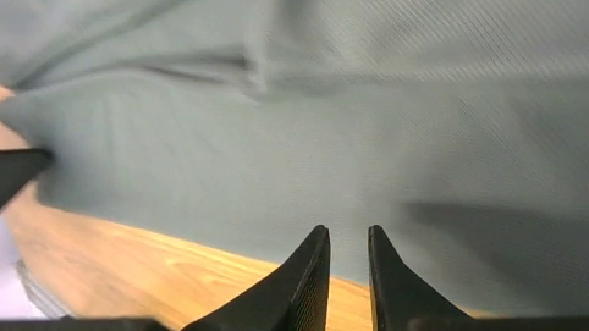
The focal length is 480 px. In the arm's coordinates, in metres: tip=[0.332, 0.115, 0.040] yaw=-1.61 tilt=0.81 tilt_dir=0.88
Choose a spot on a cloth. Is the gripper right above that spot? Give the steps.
Cloth: at (461, 121)
Going straight down, the gripper lands at: (401, 201)
Error right in the image ≈ 0.022 m
Error up in the image ≈ 0.034 m
Image right, in the arm's axes = (cos(yaw), sin(yaw)) = (cos(-1.61), sin(-1.61)) = (-0.039, -0.999)
Image up, in the arm's axes = (-sin(yaw), cos(yaw)) = (0.999, -0.039)
Move = error right × image right + error up × image up = 0.022 × (-0.039, -0.999) + 0.034 × (0.999, -0.039) = (0.033, -0.023) m
Goal = tip + move = (0.332, 0.115) + (0.033, -0.023) = (0.365, 0.092) m
Length of the move = √(0.033² + (-0.023)²) = 0.040 m
Lined up (within 0.02 m)? 0.040 ≥ 0.02, so no
